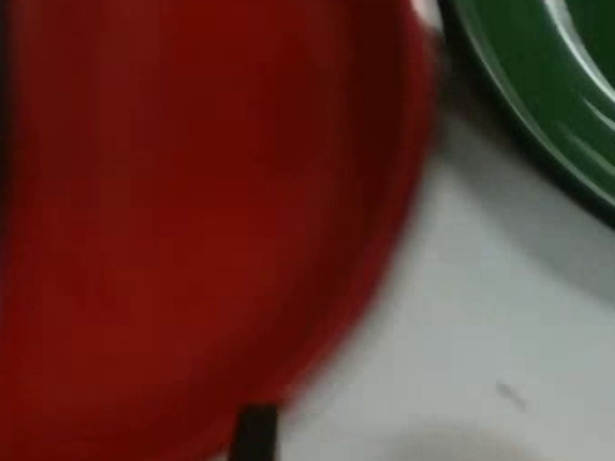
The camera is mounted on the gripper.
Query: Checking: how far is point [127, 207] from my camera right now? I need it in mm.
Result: 341
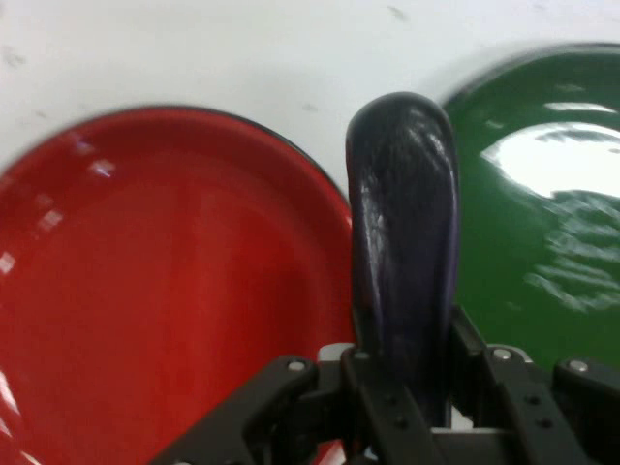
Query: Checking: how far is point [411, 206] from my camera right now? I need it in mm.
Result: 163
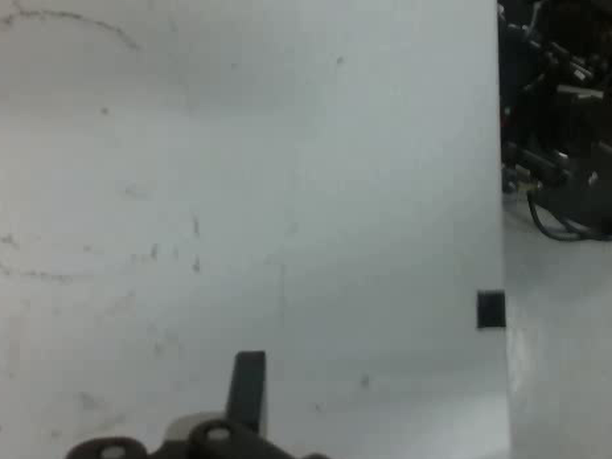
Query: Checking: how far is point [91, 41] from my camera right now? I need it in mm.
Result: 329
